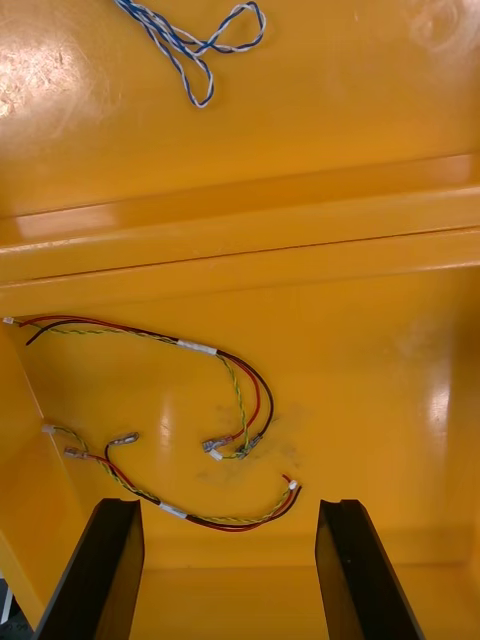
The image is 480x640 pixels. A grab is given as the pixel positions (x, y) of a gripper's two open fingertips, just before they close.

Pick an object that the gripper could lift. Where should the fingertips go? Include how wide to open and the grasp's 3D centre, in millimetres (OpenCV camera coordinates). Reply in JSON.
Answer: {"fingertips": [[188, 441], [238, 452]], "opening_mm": 35, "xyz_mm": [-12, 87, 270]}

